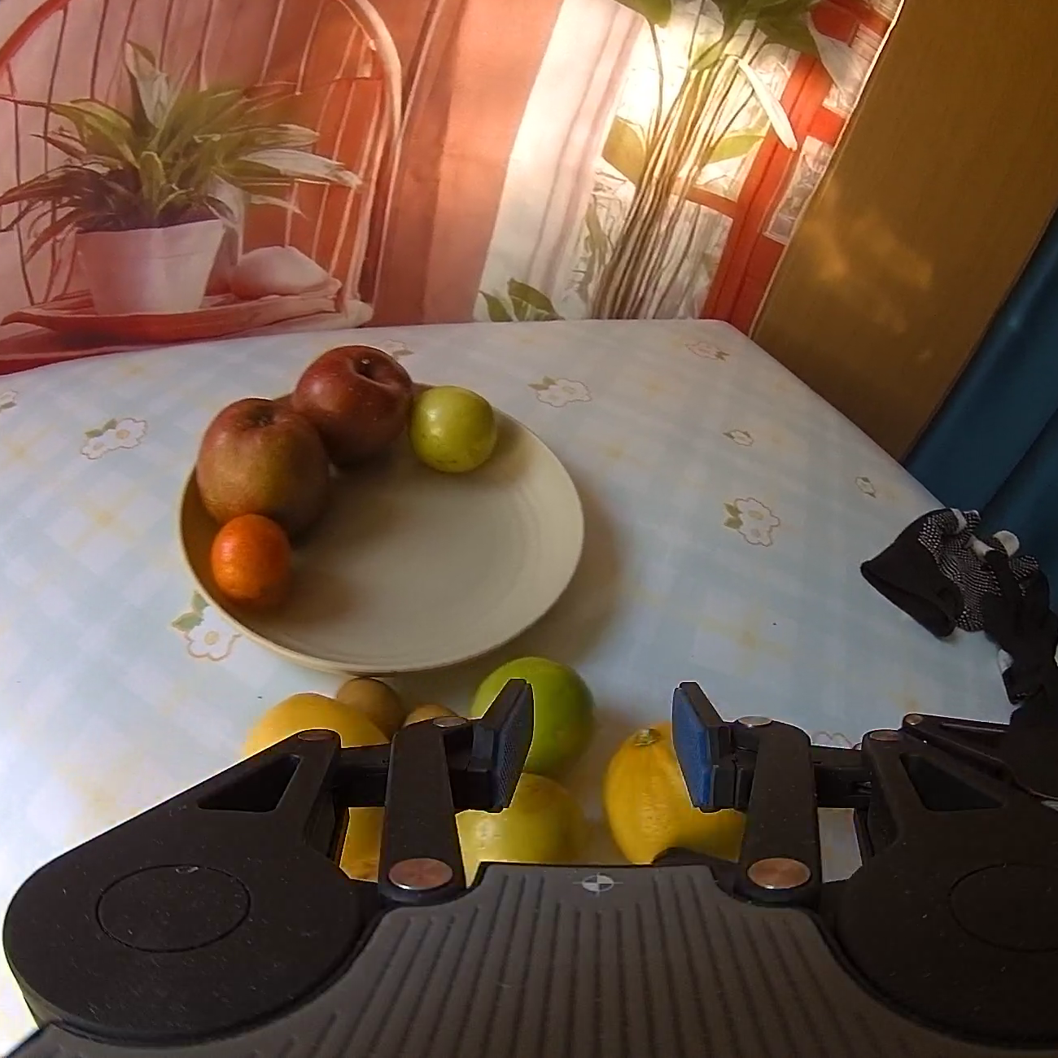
In image pixel coordinates, with x growing rightward, does the small orange mandarin @ (250,562) have a smaller x value than the black glove?
=> yes
Does the small orange mandarin @ (250,562) fall short of being as close to the camera as the black glove?
=> no
In a list sorted by decreasing x-coordinate, would an object exactly at the image centre come before or after the small orange mandarin @ (250,562)?
=> before
Knock the small yellow-green fruit @ (453,428) into the black glove: which way does the black glove go on camera, left or right?
=> right
